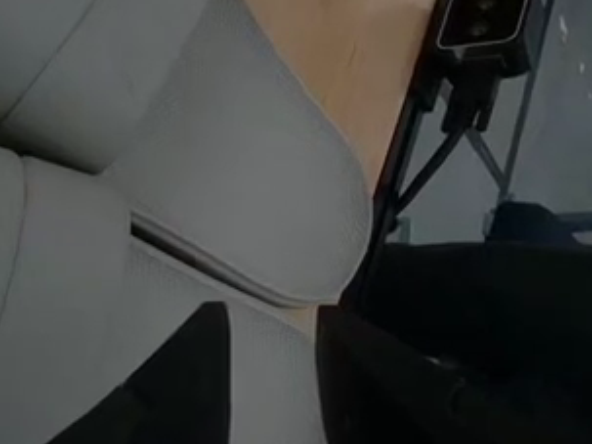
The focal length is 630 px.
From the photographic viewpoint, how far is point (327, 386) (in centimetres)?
9.8

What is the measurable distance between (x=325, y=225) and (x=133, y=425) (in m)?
0.195

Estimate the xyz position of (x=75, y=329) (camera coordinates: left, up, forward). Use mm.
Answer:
(47, -23, 129)

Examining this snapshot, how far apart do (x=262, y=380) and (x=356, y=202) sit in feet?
0.280

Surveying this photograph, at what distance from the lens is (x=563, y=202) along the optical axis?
9.081 feet

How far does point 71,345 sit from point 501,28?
0.968ft

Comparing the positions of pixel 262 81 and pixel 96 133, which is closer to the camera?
pixel 96 133

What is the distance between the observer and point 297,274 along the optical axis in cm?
24.3

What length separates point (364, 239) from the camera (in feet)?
0.890

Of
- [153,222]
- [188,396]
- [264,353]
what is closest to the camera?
[188,396]

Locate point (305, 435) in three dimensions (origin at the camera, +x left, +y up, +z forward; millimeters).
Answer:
(-3, -81, 242)

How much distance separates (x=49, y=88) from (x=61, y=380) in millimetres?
63

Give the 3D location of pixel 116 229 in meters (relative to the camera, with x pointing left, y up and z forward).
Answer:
(0.040, -0.002, 0.138)

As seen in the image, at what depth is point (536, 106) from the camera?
253.4cm

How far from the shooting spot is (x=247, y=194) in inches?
8.87

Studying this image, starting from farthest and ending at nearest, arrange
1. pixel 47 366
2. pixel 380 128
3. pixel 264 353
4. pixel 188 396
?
1. pixel 380 128
2. pixel 264 353
3. pixel 47 366
4. pixel 188 396

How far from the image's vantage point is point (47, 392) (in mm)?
124

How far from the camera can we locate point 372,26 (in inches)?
13.06

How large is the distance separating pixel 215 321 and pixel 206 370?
1.8 centimetres

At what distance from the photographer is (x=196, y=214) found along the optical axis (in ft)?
0.681

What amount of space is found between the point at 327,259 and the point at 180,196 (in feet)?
0.245

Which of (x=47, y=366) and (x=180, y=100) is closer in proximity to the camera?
(x=47, y=366)

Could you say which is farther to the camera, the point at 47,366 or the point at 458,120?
the point at 458,120
